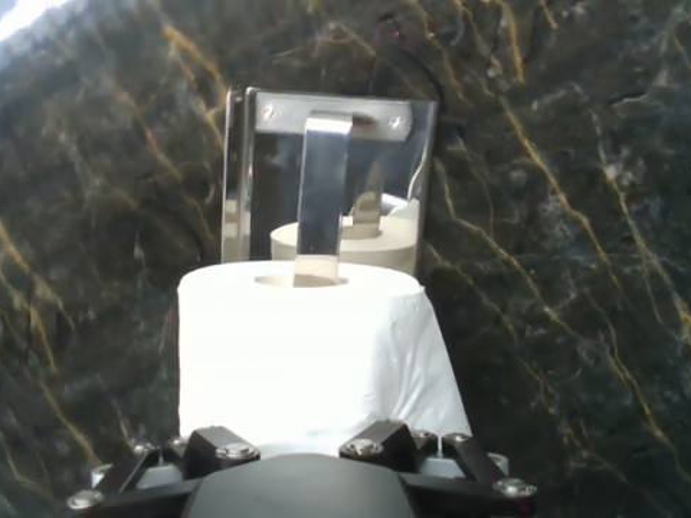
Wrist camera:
**Question:** What is the distance between the camera and the spot at (389,52), in m?
**Answer:** 0.321 metres.

**Question:** Guess how far the spot at (446,320) is from the lens. [m]
**Answer:** 0.343 metres.

**Question:** The spot at (680,415) — depth, in m?
**Answer:** 0.344 metres.

**Question:** From this vantage point, how far off is the spot at (503,35), in m?
**Answer:** 0.316 metres.

**Question:** Checking: how far is the spot at (680,415) from the spot at (446,320), in m?
**Answer:** 0.127 metres.

**Question:** camera to the spot at (570,310) distance pls
[m]
**Answer:** 0.338 metres.

**Question:** Range to the spot at (683,343), in m?
**Answer:** 0.337 metres.

